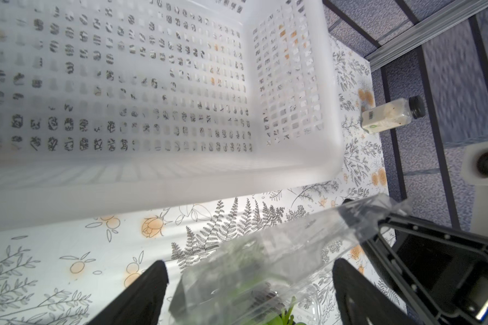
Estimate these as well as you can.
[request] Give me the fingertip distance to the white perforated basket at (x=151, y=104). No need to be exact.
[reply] 18 centimeters
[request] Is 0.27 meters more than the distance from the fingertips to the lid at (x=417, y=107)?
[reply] nope
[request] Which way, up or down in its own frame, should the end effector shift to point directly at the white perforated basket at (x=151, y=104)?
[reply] up
